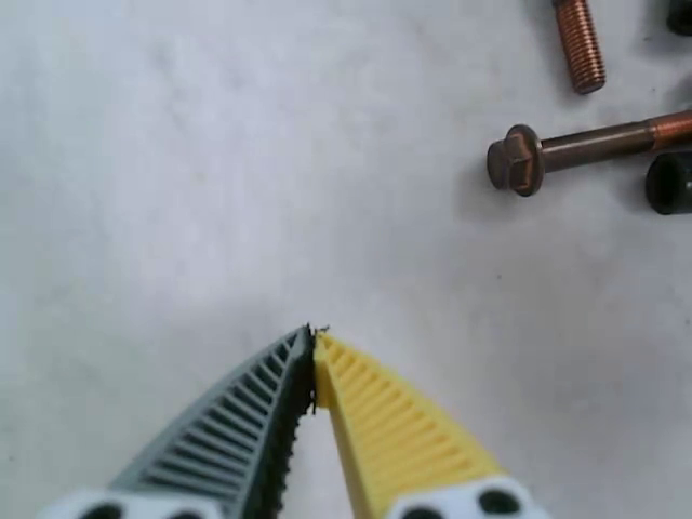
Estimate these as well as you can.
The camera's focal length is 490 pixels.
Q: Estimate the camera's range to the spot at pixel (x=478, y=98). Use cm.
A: 15.8 cm.
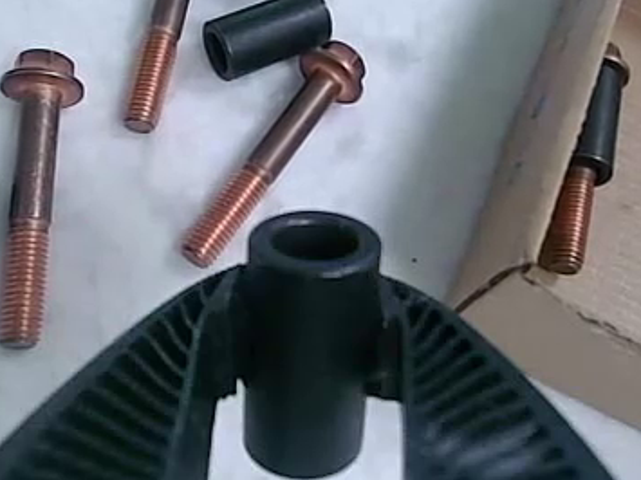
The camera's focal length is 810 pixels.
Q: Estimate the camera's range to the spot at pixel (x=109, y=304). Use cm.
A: 20.7 cm.
